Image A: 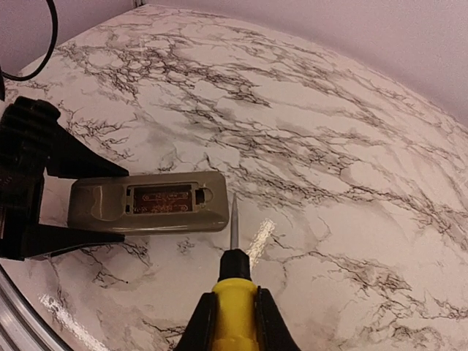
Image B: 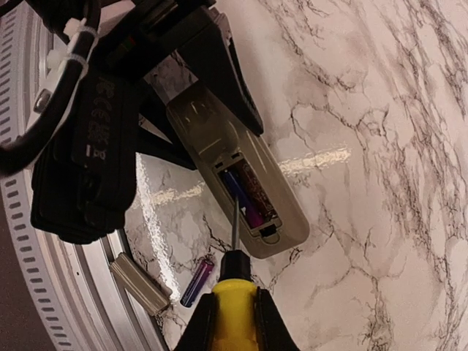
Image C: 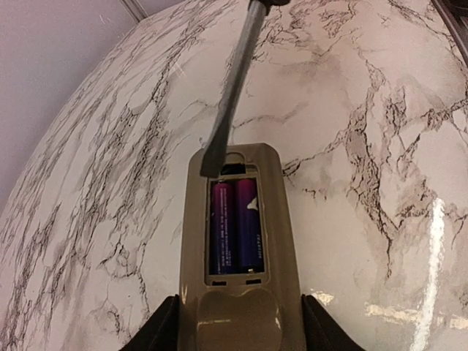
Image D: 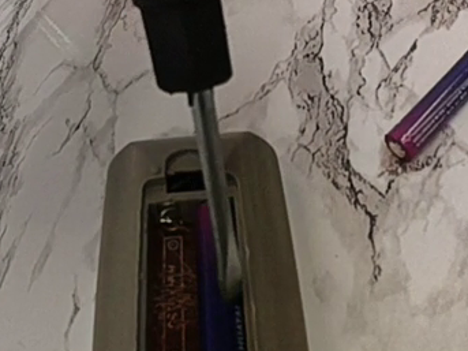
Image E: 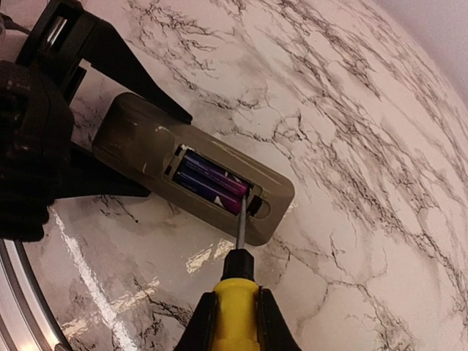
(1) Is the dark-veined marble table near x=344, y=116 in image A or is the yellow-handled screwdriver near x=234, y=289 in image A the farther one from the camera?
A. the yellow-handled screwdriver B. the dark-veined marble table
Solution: B
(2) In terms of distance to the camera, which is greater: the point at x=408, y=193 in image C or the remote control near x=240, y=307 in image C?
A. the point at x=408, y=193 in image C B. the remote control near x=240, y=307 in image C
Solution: A
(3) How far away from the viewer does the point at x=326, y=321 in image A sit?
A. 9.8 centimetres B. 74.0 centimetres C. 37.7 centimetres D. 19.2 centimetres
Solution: D
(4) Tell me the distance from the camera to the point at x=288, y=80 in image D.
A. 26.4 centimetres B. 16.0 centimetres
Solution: B
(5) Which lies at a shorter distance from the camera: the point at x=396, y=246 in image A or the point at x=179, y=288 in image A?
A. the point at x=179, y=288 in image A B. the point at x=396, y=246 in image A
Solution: A
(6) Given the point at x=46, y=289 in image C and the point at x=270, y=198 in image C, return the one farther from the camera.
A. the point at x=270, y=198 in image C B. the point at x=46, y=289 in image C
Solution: B
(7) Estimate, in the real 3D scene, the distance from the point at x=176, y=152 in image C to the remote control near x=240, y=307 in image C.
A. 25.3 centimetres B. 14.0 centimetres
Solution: B
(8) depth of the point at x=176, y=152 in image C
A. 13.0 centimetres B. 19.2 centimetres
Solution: B
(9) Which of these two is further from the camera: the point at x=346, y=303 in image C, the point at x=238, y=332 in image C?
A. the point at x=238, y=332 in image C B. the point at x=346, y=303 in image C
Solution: B
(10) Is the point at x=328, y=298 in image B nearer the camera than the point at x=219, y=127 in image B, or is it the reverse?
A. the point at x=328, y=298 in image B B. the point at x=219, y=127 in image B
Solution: B
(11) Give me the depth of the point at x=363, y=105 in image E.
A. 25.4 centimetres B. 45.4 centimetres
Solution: A
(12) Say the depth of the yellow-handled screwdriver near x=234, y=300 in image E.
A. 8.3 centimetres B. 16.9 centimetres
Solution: A
